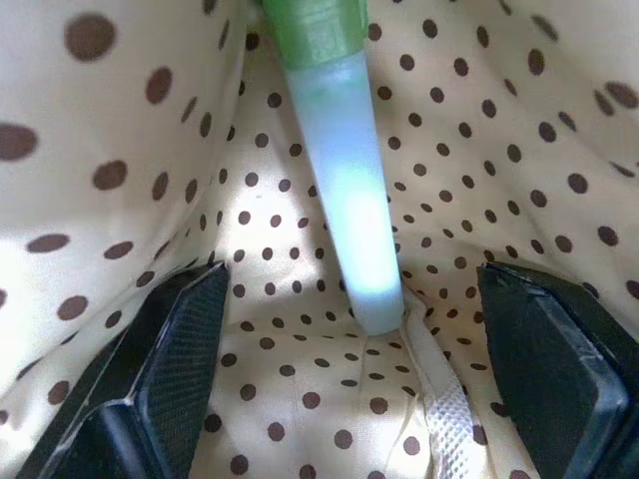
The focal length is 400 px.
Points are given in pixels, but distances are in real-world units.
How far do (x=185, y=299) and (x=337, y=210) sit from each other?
0.130 feet

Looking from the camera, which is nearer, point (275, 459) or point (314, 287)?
point (275, 459)

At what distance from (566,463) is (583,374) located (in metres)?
0.02

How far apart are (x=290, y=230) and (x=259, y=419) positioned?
52mm

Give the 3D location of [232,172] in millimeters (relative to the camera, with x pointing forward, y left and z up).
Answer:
(104, 22, 18)

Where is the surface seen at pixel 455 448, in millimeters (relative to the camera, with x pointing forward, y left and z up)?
(84, -30, -45)

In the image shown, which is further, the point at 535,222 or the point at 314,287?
the point at 314,287

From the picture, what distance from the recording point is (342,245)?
10.1 cm

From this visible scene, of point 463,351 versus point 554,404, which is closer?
point 554,404

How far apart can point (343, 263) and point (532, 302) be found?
4.5cm

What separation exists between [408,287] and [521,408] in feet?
0.15

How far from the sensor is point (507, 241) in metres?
0.10

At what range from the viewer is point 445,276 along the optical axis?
0.11 meters

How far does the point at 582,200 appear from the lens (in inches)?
2.99

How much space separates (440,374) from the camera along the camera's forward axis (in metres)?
0.09

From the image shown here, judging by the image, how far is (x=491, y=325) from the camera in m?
0.09

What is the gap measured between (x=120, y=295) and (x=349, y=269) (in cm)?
5.5

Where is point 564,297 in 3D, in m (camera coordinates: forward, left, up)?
(0.071, -0.045, -0.011)

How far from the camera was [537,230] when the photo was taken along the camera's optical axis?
3.52 inches

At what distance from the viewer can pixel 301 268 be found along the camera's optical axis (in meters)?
0.12

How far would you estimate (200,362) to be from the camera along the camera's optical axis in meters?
0.07
